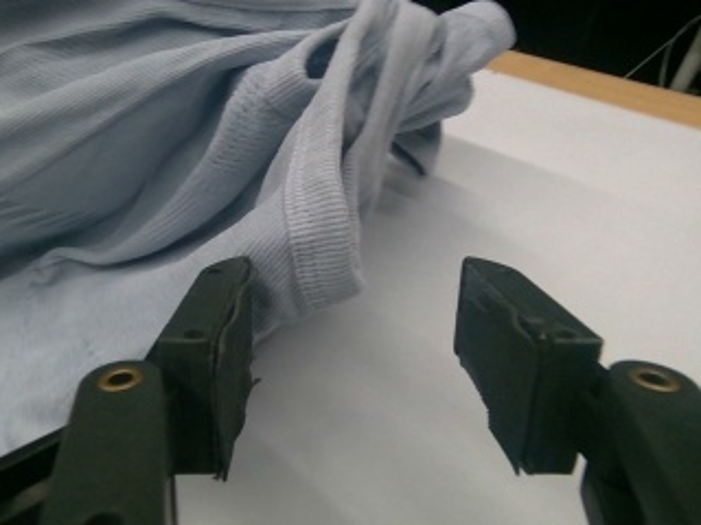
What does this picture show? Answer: It shows the open black jaws of a gripper beside a rumpled, pale blue-grey knit garment on a white surface.
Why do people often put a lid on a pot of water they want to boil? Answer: To trap heat so it boils sooner.
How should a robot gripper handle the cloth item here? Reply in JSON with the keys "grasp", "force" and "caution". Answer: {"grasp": "pinch a raised fold or edge between the two jaws", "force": "gentle but firm enough that it does not slip", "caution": "lift slowly so it does not snag or drag"}
Which is farther from the spot the photo was taken from, the point at [115, 320] or the point at [590, 191]? Answer: point at [590, 191]
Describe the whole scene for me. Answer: A crumpled, light blue-grey piece of ribbed clothing lies on a white surface, taking up the left and upper part of the view. Two black gripper jaws reach in from the bottom, with the left one close to the cloth. A strip of light brown edging and a dark background with a thin cable can be seen at the top right.
When you look at this picture and think about how far things are from the camera, which would you say is nearer, the point at [211, 213] or the point at [518, 324]? Answer: point at [518, 324]
